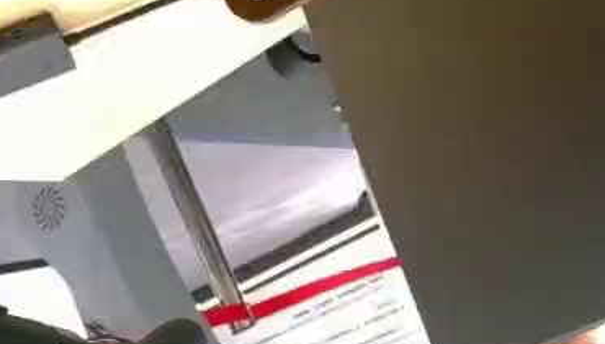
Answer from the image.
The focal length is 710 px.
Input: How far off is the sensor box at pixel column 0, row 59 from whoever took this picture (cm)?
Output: 39.0 centimeters
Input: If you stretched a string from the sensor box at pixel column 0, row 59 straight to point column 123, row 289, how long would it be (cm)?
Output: 106.1 centimeters
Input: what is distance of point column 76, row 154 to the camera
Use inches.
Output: 23.7 inches
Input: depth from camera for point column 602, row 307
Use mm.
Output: 240 millimeters
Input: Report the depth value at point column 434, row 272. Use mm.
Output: 268 millimeters
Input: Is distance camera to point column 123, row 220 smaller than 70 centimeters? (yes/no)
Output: No
